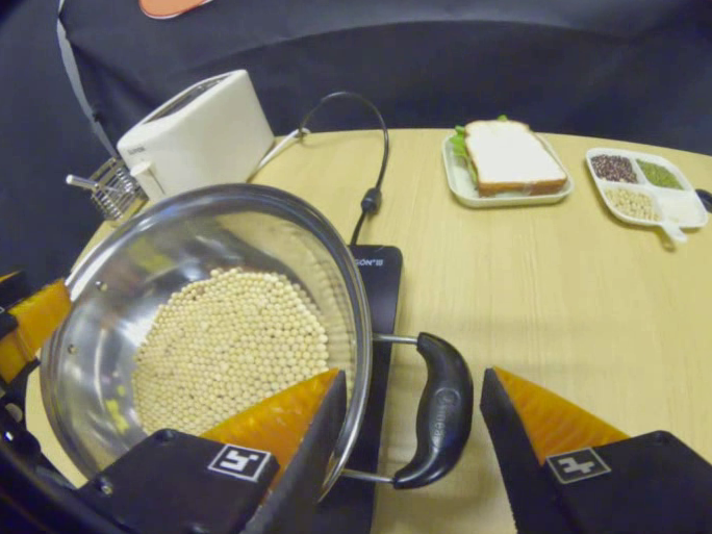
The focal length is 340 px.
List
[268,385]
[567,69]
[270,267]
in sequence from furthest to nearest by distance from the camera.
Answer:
[567,69]
[270,267]
[268,385]

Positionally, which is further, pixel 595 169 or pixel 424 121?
pixel 424 121

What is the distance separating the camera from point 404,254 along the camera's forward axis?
33.8 cm

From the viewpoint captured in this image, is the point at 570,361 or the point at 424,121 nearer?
the point at 570,361

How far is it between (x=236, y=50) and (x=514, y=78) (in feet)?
1.721

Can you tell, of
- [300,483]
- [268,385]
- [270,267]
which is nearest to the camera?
[300,483]

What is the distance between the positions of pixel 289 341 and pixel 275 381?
3.3 centimetres

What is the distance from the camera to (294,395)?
0.418 feet

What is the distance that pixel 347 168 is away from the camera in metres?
0.459

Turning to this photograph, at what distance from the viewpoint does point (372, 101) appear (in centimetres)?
55.3

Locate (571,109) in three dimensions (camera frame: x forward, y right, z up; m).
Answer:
(0.464, 0.394, 0.336)

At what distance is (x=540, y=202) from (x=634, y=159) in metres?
0.202

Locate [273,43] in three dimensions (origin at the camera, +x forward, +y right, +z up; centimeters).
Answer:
(46.9, -17.5, 45.2)

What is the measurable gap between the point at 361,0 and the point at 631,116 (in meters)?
0.564

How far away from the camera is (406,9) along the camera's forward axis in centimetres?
38.5

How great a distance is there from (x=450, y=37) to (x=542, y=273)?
0.459m

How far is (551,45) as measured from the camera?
0.372 metres

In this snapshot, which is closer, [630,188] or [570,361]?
[570,361]

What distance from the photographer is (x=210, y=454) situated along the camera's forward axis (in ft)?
0.246

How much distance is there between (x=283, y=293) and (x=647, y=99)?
2.367 feet

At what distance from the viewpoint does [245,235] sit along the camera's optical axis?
255mm

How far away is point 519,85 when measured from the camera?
0.459 metres

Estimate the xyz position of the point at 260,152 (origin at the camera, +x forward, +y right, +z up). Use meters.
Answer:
(0.502, -0.162, 0.206)
